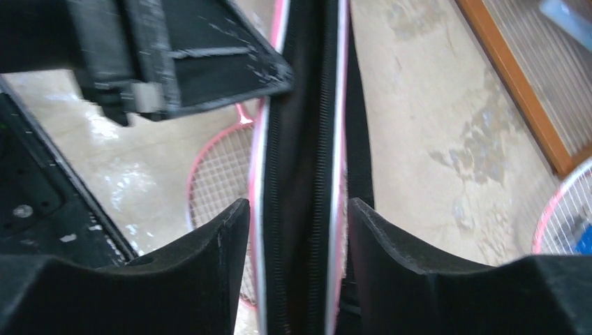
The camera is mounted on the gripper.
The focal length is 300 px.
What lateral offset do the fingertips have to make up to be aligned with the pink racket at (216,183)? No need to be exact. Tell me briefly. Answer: Roughly 4 in left for the pink racket at (216,183).
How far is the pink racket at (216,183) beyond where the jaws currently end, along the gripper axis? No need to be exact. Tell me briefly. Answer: Looks like 5 in.
